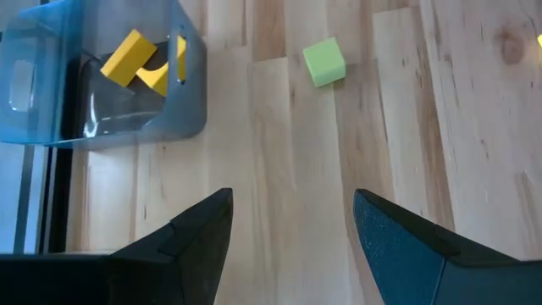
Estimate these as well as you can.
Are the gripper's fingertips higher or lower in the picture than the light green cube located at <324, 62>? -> lower
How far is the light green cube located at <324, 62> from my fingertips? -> 17.5 centimetres
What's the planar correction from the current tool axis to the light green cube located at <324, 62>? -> right 3.6 centimetres / up 5.0 centimetres
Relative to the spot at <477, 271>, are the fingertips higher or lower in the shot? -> higher
